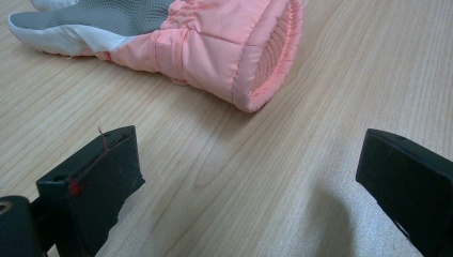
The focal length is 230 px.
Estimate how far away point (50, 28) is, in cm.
14.8
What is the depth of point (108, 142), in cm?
7.3
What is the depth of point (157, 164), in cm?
11.7
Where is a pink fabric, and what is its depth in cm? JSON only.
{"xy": [216, 48], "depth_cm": 10.7}
